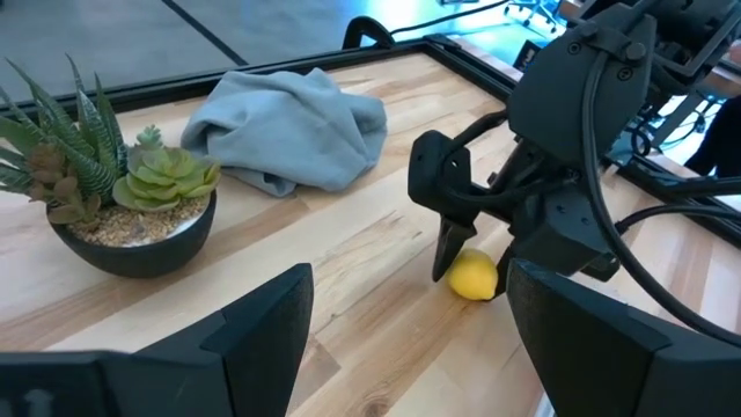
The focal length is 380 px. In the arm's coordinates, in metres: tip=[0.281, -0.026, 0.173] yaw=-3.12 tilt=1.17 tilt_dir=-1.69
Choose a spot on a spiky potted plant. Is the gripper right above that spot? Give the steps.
Spiky potted plant: at (116, 198)
Going straight down, the gripper lands: below the picture
Error right in the picture ~ -0.147 m
Error up in the picture ~ 0.114 m
Picture right, in the arm's axes = (cos(yaw), sin(yaw)) = (cos(-3.12), sin(-3.12)) = (-1.000, -0.022)
Picture up, in the arm's axes = (-sin(yaw), cos(yaw)) = (0.022, -1.000)
Move = error right * picture right + error up * picture up = -0.147 * (-1.000, -0.022) + 0.114 * (0.022, -1.000) = (0.150, -0.111) m
New position = tip + move = (0.281, -0.026) + (0.150, -0.111) = (0.431, -0.137) m
Length of the move = sqrt(0.150**2 + (-0.111)**2) = 0.187 m
Lined up (within 0.02 m)? 0.187 >= 0.02, so no
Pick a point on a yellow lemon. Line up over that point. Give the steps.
Yellow lemon: at (471, 278)
Going straight down, the gripper lands: below the picture
Error right in the picture ~ 0.129 m
Error up in the picture ~ 0.131 m
Picture right, in the arm's axes = (cos(yaw), sin(yaw)) = (cos(-3.12), sin(-3.12)) = (-1.000, -0.022)
Picture up, in the arm's axes = (-sin(yaw), cos(yaw)) = (0.022, -1.000)
Move = error right * picture right + error up * picture up = 0.129 * (-1.000, -0.022) + 0.131 * (0.022, -1.000) = (-0.126, -0.134) m
New position = tip + move = (0.281, -0.026) + (-0.126, -0.134) = (0.155, -0.160) m
Length of the move = sqrt((-0.126)**2 + (-0.134)**2) = 0.184 m
Lined up to begin with (within 0.02 m)? 0.184 >= 0.02, so no
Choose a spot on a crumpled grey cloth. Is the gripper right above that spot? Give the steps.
Crumpled grey cloth: at (290, 132)
Going straight down, the gripper lands: below the picture
Error right in the picture ~ -0.054 m
Error up in the picture ~ 0.258 m
Picture right, in the arm's axes = (cos(yaw), sin(yaw)) = (cos(-3.12), sin(-3.12)) = (-1.000, -0.022)
Picture up, in the arm's axes = (-sin(yaw), cos(yaw)) = (0.022, -1.000)
Move = error right * picture right + error up * picture up = -0.054 * (-1.000, -0.022) + 0.258 * (0.022, -1.000) = (0.060, -0.257) m
New position = tip + move = (0.281, -0.026) + (0.060, -0.257) = (0.341, -0.283) m
Length of the move = sqrt(0.060**2 + (-0.257)**2) = 0.264 m
Lined up (within 0.02 m)? 0.264 >= 0.02, so no
